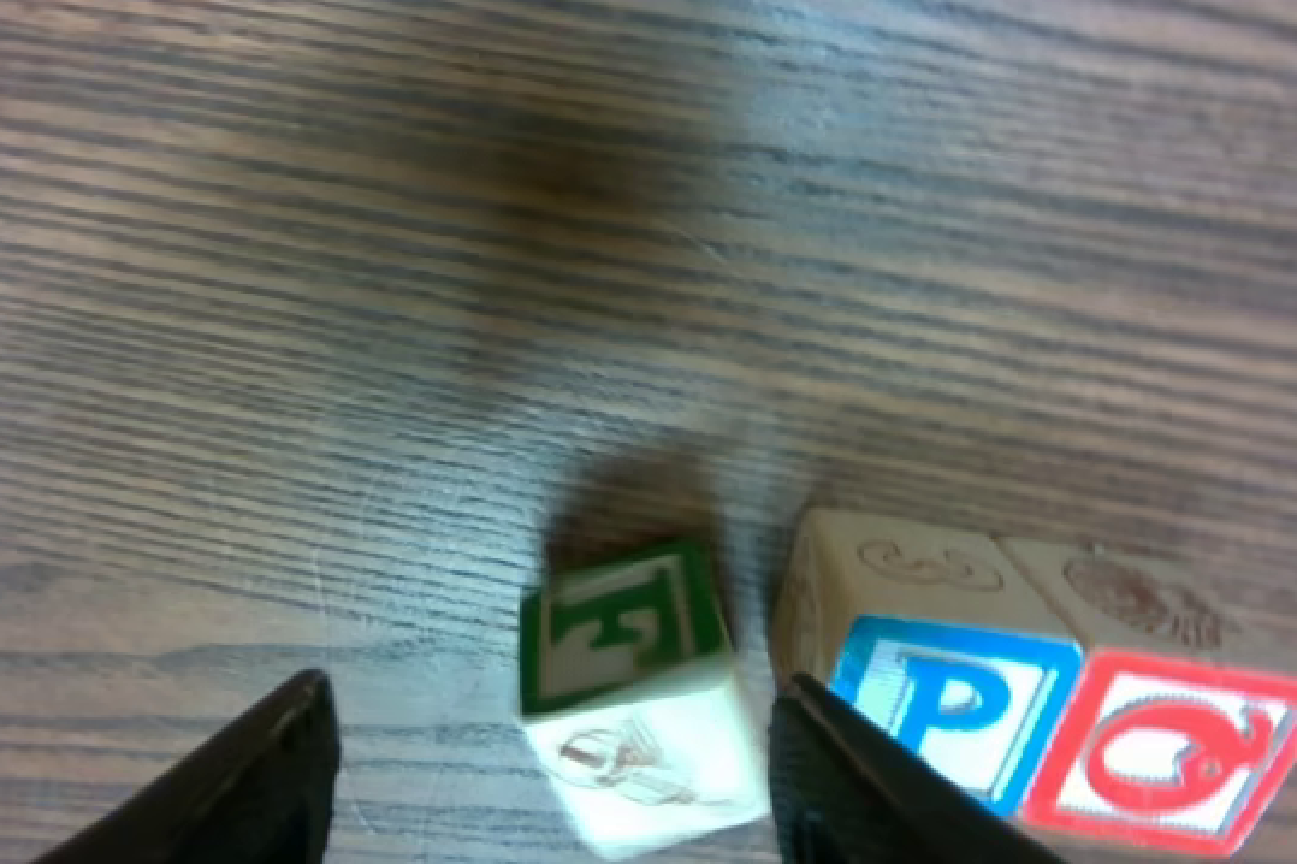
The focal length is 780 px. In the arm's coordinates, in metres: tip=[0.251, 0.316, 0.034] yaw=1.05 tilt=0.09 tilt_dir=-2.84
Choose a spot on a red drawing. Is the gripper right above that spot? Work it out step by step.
Red drawing: pixel (1185, 732)
Spot straight below the gripper: (565, 546)
Gap right in the image ≈ 0.081 m
Gap up in the image ≈ -0.005 m
Image right, in the arm's axes = (cos(yaw), sin(yaw)) = (cos(1.05), sin(1.05)) = (0.498, 0.867)
Image up, in the arm's axes = (-sin(yaw), cos(yaw)) = (-0.867, 0.498)
Move = gap right × image right + gap up × image up = 0.081 × (0.498, 0.867) + (-0.005) × (-0.867, 0.498) = (0.045, 0.068) m
Goal = tip + move = (0.251, 0.316) + (0.045, 0.068) = (0.296, 0.384) m
Length of the move = √(0.045² + 0.068²) = 0.082 m
Lined up (within 0.02 m)? 0.082 ≥ 0.02, so no
